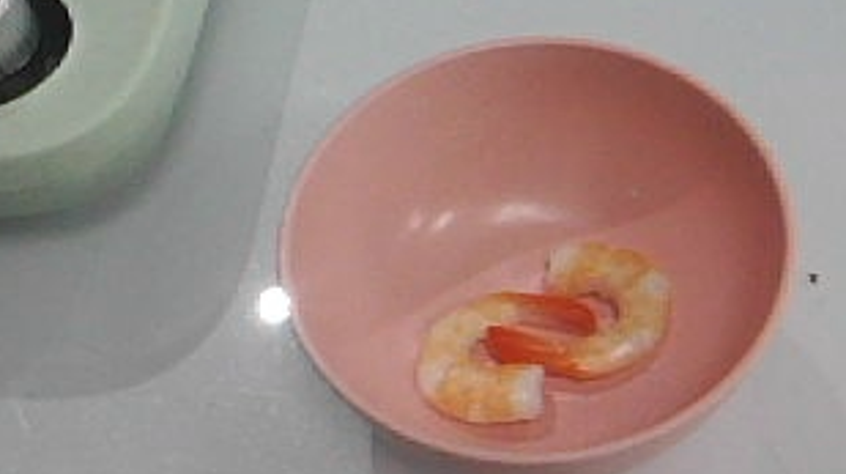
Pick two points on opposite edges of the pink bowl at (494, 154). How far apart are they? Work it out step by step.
Physical span ≈ 13.3 cm
Edge pixels: (294, 191), (777, 312)
Apparent span = √((777 - 294)² + (312 - 191)²) = 498 px
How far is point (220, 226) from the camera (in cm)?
43.1
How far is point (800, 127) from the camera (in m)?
0.45
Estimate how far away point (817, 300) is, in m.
0.41
